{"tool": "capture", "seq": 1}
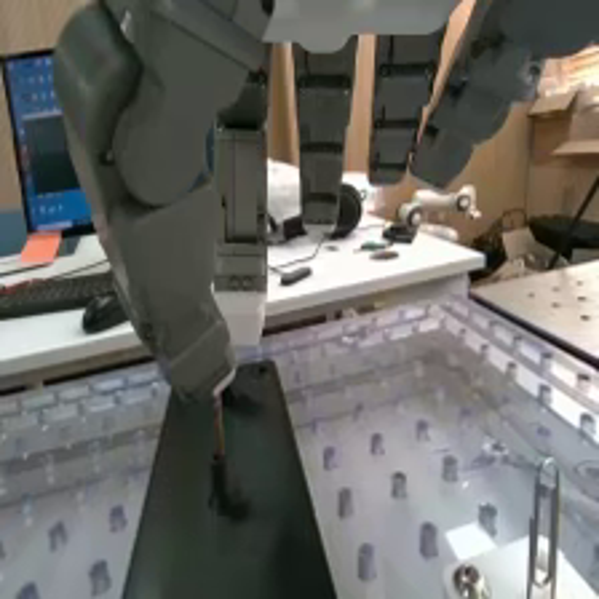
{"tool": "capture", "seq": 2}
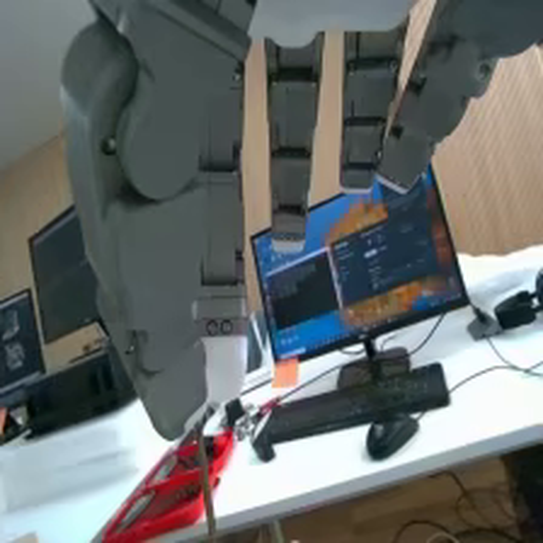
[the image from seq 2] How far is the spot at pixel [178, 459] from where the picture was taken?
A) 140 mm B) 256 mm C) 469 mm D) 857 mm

D)

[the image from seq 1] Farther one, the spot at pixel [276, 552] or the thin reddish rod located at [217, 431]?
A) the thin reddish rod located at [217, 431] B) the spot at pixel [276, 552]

A)

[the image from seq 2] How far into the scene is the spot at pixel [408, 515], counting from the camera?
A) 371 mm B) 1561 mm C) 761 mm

B)

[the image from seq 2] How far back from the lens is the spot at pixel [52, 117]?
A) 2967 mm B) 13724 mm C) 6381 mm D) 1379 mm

A)

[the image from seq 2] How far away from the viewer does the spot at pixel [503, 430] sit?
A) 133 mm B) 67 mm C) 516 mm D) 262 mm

C)

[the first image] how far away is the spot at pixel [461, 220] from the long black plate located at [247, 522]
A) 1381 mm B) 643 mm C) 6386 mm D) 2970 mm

D)

